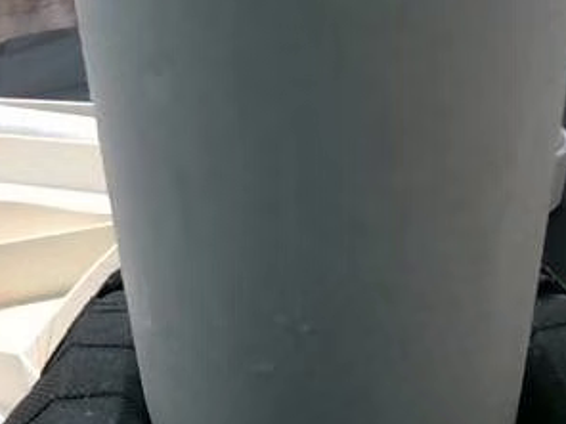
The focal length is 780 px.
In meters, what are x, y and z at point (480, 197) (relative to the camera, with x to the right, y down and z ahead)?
(0.014, -0.001, 0.055)

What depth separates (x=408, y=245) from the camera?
0.177 ft

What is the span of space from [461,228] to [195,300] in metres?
0.020

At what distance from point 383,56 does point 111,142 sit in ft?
0.070

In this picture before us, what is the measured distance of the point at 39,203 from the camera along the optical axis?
0.435 meters

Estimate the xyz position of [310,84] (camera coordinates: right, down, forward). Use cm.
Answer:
(0.2, -0.8, 5.1)

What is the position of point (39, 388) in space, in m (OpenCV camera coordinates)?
(-0.022, 0.016, 0.069)

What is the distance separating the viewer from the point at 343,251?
0.175 ft

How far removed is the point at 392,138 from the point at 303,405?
0.021 meters

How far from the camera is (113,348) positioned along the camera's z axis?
7.3 centimetres

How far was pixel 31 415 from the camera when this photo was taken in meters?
0.065

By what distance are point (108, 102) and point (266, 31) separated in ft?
0.046

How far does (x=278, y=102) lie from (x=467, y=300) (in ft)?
0.066

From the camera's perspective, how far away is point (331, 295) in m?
0.054

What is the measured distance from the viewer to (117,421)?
0.210 ft

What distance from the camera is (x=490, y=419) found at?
64mm

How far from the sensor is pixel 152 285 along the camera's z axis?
0.059 metres
